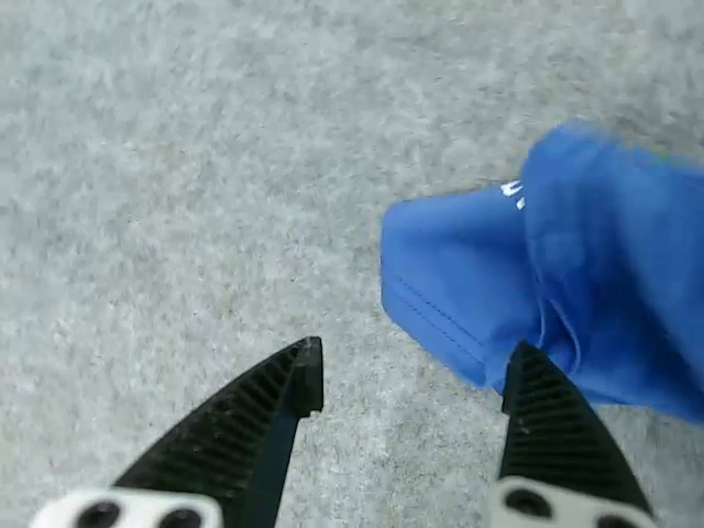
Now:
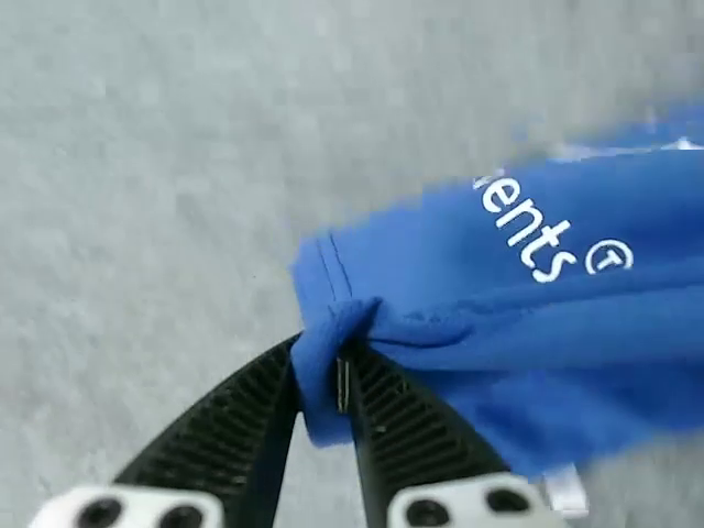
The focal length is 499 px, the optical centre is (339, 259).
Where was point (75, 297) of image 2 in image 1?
[110, 141]
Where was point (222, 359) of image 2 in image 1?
[262, 221]
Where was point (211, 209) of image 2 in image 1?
[268, 59]
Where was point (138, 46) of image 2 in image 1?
out of view
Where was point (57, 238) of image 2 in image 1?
[97, 74]
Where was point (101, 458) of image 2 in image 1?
[123, 312]
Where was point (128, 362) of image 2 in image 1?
[161, 215]
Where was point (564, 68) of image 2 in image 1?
out of view
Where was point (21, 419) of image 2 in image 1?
[40, 265]
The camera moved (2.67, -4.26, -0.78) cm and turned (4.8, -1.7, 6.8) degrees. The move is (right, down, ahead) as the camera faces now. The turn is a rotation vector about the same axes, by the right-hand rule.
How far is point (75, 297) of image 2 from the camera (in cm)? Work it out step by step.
Same point in image 1: (110, 141)
Lens distortion: small
With the camera's turn undone = (110, 141) rotated by (-4.8, 1.7, -6.8) degrees = (121, 212)
Disparity in y = 212 - 297 = -85 px
Pixels from centre = 212 - 259 = -47 px
Depth = (focal length × move down - pixels from centre × move ahead) / disparity = (499 × (-4.26) - (-47) × (-0.78)) / (-85) = (-2125.74 - 36.66) / (-85) = -2162.4 / (-85) = 25.4 cm
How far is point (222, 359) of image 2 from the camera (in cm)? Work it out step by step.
Same point in image 1: (262, 221)
Lens distortion: small
With the camera's turn undone = (262, 221) rotated by (-4.8, 1.7, -6.8) degrees = (276, 271)
Disparity in y = 271 - 359 = -88 px
Pixels from centre = 271 - 259 = 12 px
Depth = (focal length × move down - pixels from centre × move ahead) / disparity = (499 × (-4.26) - 12 × (-0.78)) / (-88) = (-2125.74 - (-9.36)) / (-88) = -2116.38 / (-88) = 24.0 cm
